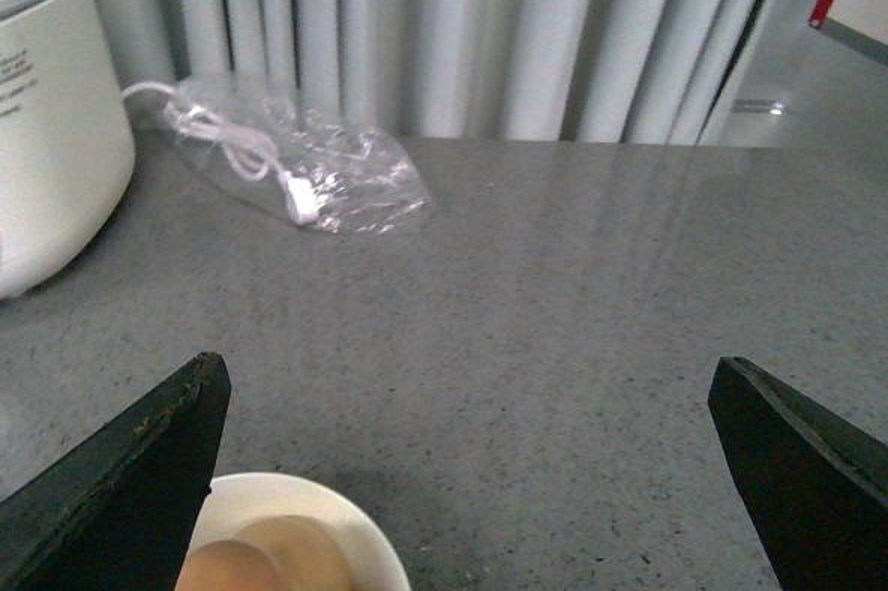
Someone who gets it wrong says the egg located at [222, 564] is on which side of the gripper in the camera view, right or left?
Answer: Right.
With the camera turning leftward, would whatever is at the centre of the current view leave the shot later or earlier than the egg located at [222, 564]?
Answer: Earlier.
